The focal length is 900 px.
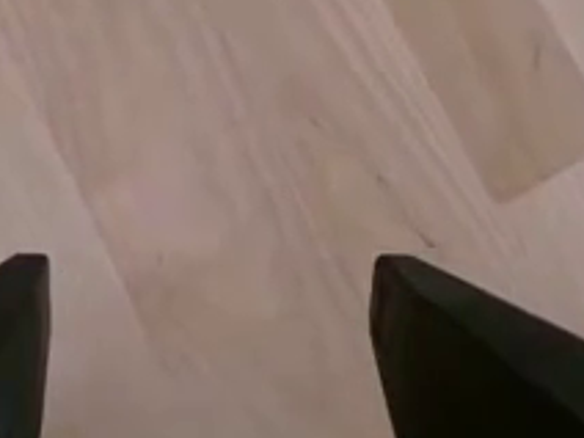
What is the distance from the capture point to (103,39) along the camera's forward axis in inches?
7.17

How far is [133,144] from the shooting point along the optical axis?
179 millimetres

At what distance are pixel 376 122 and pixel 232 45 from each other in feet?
0.124

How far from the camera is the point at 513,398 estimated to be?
80 mm

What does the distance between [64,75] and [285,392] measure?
7.7 centimetres

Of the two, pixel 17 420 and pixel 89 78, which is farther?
pixel 89 78

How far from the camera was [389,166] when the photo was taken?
0.678 feet

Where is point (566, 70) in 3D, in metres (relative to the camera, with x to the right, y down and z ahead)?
(0.069, -0.039, 0.241)

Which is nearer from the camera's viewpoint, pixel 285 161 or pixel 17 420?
pixel 17 420

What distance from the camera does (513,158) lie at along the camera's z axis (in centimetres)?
22.4

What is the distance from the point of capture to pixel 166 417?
0.548 feet

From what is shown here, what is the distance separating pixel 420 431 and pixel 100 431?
0.080 metres

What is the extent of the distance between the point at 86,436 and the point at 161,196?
0.048 meters

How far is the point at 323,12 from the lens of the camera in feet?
0.692

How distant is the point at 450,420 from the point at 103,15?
0.124 meters

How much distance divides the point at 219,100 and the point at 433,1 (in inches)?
2.71

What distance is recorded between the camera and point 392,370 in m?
0.104

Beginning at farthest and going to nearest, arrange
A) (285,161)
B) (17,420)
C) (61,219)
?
1. (285,161)
2. (61,219)
3. (17,420)

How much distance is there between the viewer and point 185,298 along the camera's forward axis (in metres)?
0.175

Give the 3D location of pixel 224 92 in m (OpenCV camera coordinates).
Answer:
(-0.015, -0.027, 0.192)

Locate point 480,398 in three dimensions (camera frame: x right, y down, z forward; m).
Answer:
(0.016, 0.016, 0.085)

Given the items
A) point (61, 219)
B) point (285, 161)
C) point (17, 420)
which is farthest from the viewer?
point (285, 161)

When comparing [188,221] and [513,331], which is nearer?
[513,331]
